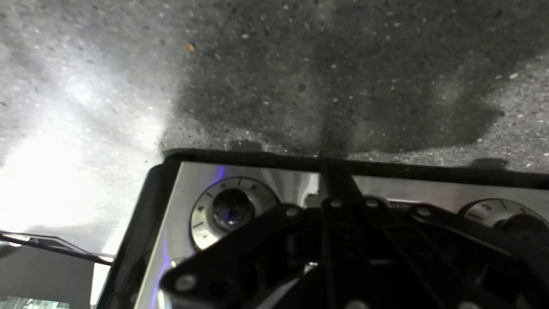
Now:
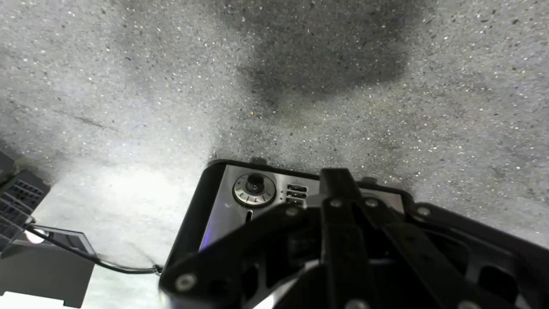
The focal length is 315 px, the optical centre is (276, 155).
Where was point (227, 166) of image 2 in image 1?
[183, 165]
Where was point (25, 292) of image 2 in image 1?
[25, 298]
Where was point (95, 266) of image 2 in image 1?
[95, 265]
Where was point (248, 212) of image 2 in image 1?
hidden
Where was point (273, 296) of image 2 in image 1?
moved
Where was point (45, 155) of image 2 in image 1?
out of view
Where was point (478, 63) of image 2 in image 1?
out of view
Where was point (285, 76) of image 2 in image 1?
out of view
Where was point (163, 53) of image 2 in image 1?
out of view
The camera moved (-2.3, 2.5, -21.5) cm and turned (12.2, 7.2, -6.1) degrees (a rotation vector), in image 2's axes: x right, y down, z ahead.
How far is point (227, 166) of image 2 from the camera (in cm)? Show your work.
Match in image 1: (183, 165)
Lens distortion: small
Corrected for the turn = (183, 165) rotated by (-12.2, -7.2, 6.1) degrees = (130, 223)
Disparity in x = 130 − 227 = -97 px
Pixels from centre = 130 − 276 = -146 px
Depth = (focal length × move right − pixels from centre × move ahead) ÷ disparity = (315 × (-2.3) − (-146) × (-21.5)) ÷ (-97) = (-724.5 − 3139) ÷ (-97) = -3863.5 ÷ (-97) = 39.8 cm
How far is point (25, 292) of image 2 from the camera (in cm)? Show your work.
Match in image 1: (25, 298)
Lens distortion: small
Corrected for the turn = (25, 298) rotated by (-12.2, -7.2, 6.1) degrees = (-112, 377)
Disparity in x = -112 − 25 = -137 px
Pixels from centre = -112 − 276 = -388 px
Depth = (focal length × move right − pixels from centre × move ahead) ÷ disparity = (315 × (-2.3) − (-388) × (-21.5)) ÷ (-137) = (-724.5 − 8342) ÷ (-137) = -9066.5 ÷ (-137) = 66.2 cm
